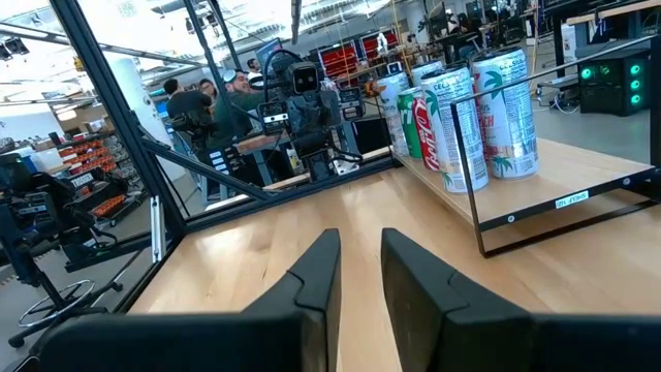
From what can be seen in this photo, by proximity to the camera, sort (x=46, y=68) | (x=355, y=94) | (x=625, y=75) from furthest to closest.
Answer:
1. (x=46, y=68)
2. (x=625, y=75)
3. (x=355, y=94)

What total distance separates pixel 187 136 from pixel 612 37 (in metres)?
4.41

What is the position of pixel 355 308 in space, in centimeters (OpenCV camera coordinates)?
(2.8, 13.4, 36.4)

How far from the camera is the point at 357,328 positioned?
1.102ft

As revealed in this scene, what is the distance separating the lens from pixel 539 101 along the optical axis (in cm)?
427.7

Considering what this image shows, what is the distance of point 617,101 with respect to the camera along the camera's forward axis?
3.12 metres

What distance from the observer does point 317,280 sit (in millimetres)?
70

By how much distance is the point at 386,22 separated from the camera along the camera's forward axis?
3921 mm

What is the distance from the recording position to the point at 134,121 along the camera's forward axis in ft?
2.31

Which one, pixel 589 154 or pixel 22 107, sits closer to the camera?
pixel 589 154

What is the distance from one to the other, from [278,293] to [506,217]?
1.185ft

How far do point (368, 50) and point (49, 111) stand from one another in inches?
141.54

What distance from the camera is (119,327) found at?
1.40 inches

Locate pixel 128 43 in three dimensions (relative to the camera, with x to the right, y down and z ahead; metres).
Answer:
(-2.343, -1.642, 3.854)

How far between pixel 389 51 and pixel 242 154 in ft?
8.10

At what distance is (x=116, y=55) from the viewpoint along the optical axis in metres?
3.80

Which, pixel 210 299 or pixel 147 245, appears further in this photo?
pixel 147 245

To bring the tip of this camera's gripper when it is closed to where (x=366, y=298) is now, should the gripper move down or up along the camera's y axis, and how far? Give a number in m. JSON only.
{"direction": "down", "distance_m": 0.108}

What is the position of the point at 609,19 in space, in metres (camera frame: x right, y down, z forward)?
(2.945, -1.749, 3.496)

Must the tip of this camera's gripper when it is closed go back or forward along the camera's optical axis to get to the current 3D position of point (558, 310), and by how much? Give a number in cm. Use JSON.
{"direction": "forward", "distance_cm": 17.5}

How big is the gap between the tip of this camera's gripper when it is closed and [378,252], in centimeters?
35.6

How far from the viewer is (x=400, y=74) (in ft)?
1.99

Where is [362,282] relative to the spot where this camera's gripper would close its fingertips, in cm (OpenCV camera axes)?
(2.8, 9.9, 29.5)

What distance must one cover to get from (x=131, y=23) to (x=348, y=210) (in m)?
4.38

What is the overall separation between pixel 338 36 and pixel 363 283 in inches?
156.28

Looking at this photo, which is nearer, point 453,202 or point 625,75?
point 453,202

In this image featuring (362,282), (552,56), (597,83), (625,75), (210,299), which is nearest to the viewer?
(362,282)
